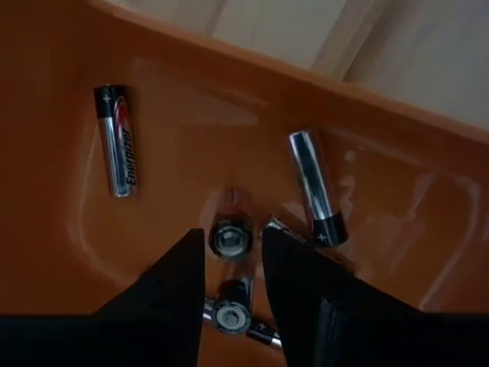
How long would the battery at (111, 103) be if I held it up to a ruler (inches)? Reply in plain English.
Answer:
The longest visible dimension of the battery at (111, 103) is 1.9 inches.
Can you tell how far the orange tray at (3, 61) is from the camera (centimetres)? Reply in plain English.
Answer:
From the lens, the orange tray at (3, 61) is about 10.1 centimetres away.
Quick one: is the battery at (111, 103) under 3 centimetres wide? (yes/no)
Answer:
Yes
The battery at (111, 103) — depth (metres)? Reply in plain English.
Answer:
The depth of the battery at (111, 103) is 0.141 metres.
